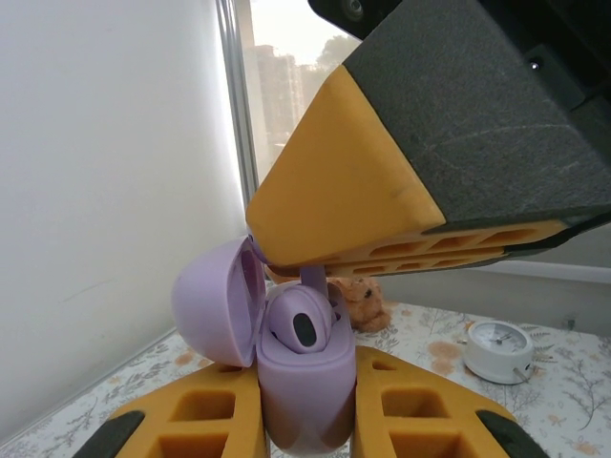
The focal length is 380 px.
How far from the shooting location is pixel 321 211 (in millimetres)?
74

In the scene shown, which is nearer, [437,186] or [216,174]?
[437,186]

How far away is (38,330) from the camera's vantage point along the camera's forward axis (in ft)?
1.827

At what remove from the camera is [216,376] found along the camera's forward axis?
74mm

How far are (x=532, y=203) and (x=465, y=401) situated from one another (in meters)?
0.035

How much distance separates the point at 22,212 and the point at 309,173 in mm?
602

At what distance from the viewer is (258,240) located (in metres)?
0.087

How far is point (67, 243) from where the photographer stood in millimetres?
583

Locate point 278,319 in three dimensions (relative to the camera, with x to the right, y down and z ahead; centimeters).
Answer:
(-0.5, 1.8, 7.4)

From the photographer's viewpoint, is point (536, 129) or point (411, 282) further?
point (411, 282)

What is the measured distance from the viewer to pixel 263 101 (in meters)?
0.846

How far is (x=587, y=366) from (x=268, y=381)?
608 mm

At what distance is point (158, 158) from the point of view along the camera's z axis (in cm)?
71.2

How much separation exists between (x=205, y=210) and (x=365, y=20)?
732mm

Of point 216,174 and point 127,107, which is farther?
point 216,174

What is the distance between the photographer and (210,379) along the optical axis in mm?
73

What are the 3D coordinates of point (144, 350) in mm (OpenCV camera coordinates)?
(-273, 212, 651)

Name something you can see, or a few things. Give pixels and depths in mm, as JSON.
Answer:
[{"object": "lilac charging case", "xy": [305, 383], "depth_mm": 67}]
